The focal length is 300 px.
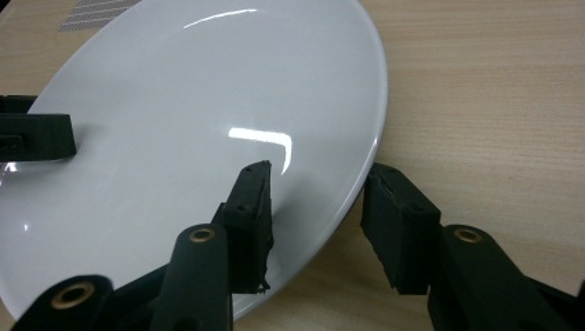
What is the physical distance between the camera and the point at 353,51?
11.2 cm

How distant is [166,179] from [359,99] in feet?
0.34

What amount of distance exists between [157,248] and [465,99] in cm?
15.3

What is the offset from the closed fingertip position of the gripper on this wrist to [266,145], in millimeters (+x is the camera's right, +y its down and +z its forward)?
(-20, -15, 22)

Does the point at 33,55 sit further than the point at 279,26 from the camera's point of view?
Yes

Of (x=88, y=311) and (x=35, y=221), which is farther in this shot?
(x=35, y=221)

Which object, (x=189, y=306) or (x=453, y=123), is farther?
(x=453, y=123)

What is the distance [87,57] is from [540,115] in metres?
0.25

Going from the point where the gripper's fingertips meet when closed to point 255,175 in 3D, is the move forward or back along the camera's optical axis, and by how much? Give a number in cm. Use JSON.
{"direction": "back", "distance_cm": 2.6}

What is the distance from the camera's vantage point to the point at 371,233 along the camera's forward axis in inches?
3.42

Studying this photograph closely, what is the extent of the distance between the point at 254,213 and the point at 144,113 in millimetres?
138

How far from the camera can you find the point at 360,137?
95 millimetres

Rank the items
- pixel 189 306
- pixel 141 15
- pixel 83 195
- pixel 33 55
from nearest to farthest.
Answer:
pixel 189 306
pixel 83 195
pixel 141 15
pixel 33 55

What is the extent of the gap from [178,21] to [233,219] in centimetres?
16.9

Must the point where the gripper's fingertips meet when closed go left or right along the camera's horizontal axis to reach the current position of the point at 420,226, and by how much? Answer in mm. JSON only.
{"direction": "right", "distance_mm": 21}

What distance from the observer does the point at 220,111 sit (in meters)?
0.16

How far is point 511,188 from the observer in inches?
4.71

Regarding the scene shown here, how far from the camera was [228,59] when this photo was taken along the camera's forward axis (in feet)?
0.56

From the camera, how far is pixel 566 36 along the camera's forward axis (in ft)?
0.45

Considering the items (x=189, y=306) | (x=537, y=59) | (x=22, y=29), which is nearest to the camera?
(x=189, y=306)

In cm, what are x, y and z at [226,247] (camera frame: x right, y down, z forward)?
(-1.4, 1.8, 6.4)

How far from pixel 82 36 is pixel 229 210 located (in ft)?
1.10

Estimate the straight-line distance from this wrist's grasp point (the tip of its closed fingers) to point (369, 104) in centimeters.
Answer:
3.4

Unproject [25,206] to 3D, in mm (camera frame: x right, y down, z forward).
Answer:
(-136, 21, 152)

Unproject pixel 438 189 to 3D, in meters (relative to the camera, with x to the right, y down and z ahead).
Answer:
(0.063, 0.011, 0.129)

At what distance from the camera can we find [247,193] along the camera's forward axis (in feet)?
0.25

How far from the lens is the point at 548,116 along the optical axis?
12.6 cm
